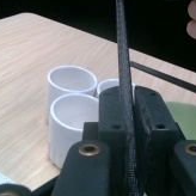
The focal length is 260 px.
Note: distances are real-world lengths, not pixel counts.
Input: Give an estimate of the distance between the spot at [33, 128] and the spot at [29, 0].
Output: I'd say 121.8 centimetres.
Input: Checking: how far is the spot at [160, 175] from the spot at [54, 110]?
Output: Around 21.4 centimetres.
Input: Does the spot at [29, 0] appear closer to the camera than the spot at [33, 128] in this picture?
Output: No.
Input: Estimate how far from the lens the spot at [5, 73] is.
Output: It's about 43.1 centimetres away.
Input: Need to know the nearer one: the spot at [8, 0] or the spot at [160, 175].
Output: The spot at [160, 175] is in front.
Input: I need to know: is the spot at [71, 19] over 100 centimetres from the camera?
Output: Yes.
Input: Is the gap between the camera and the spot at [54, 110] smaller than 50 centimetres?
Output: Yes.
